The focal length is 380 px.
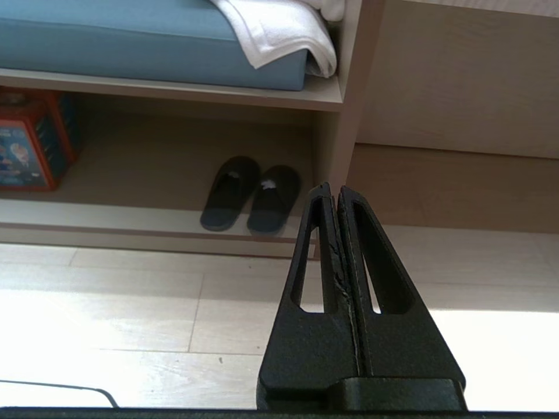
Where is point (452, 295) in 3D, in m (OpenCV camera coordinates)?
(0.421, 0.211, 0.886)

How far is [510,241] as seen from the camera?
3.361 feet

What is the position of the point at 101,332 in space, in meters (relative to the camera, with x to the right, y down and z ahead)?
(-0.359, 0.249, 0.780)

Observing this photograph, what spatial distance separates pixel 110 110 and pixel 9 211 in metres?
0.442

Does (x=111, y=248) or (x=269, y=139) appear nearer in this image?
(x=111, y=248)

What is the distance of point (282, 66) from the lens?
63.5 centimetres

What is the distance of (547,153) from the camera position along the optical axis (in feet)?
4.279

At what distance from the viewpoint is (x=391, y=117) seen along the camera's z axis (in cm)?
122.4

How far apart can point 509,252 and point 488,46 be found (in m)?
0.593

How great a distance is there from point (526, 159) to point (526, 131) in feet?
0.363

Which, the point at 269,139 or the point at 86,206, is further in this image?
the point at 269,139

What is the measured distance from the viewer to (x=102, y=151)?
1.070 meters

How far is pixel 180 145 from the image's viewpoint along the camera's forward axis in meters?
1.106

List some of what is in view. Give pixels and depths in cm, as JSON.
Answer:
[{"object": "floor", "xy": [48, 313], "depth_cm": 80.4}]

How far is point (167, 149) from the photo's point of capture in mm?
1089

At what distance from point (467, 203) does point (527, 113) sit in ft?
1.301

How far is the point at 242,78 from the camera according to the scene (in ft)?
2.152

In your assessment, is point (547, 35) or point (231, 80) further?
point (547, 35)
